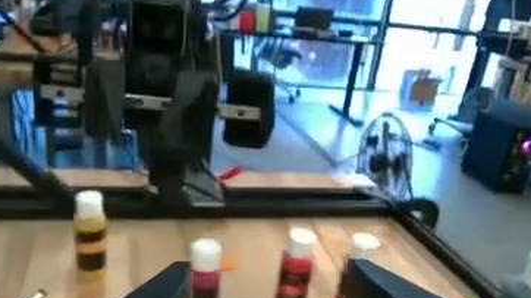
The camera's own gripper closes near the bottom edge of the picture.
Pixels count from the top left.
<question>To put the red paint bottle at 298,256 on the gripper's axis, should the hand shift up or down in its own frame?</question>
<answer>down</answer>
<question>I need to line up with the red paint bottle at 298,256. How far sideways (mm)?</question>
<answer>right by 52 mm</answer>
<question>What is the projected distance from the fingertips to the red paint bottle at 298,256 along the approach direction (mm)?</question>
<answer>332 mm</answer>
